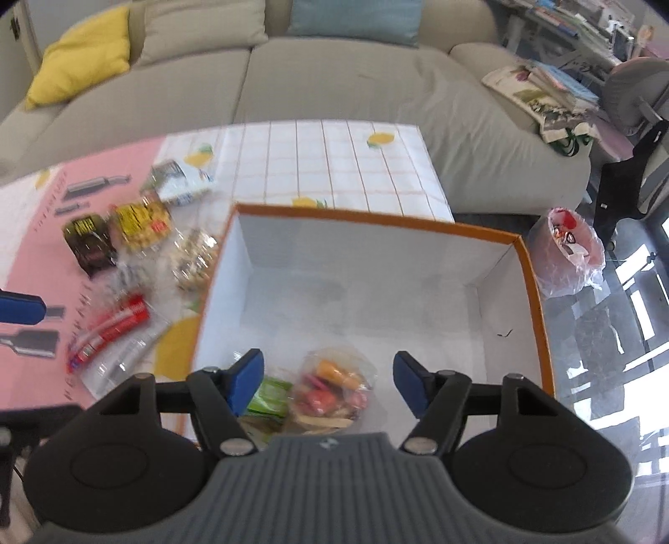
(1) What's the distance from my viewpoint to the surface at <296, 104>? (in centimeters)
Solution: It's roughly 58.8 cm from the lens.
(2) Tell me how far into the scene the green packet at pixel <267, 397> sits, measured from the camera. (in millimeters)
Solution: It's roughly 275 mm from the lens.
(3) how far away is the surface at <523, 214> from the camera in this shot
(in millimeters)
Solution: The surface at <523, 214> sits about 830 mm away.
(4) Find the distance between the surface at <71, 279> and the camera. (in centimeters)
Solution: Roughly 35.6 cm from the viewpoint.
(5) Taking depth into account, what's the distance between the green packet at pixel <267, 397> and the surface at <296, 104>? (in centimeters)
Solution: Around 57.5 cm.
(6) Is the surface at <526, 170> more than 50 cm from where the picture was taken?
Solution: yep
